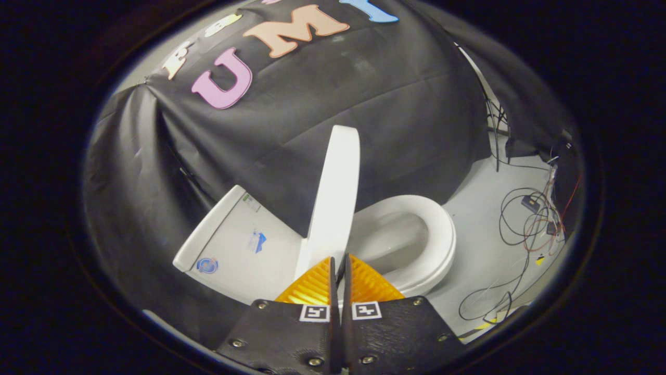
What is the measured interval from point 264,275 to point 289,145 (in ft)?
1.786

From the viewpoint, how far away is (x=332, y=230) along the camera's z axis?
14.1 cm

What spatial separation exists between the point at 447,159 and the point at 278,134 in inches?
29.91

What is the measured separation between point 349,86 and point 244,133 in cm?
47.5

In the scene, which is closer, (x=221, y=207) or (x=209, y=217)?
(x=209, y=217)

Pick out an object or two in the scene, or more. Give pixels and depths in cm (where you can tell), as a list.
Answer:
- seat [429,237]
- pale grey floor [483,249]
- tank [234,242]: 32.8 cm
- black cloth wall [364,94]: 52.6 cm

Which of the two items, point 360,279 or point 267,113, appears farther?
point 267,113

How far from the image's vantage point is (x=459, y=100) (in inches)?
19.33

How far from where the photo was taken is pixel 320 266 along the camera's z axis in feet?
0.398

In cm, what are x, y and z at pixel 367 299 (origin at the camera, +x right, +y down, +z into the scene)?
(1.7, 6.8, 7.9)

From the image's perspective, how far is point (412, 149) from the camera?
641mm

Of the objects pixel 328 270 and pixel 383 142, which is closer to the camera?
pixel 328 270

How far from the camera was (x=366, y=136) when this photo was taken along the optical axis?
624 millimetres

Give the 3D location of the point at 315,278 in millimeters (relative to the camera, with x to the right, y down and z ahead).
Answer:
(-15, 66, 104)

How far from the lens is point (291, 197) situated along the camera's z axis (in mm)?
792

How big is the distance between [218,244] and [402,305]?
1.212 ft

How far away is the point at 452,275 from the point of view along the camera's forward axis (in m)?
0.472

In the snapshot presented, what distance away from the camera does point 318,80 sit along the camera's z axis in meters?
0.496
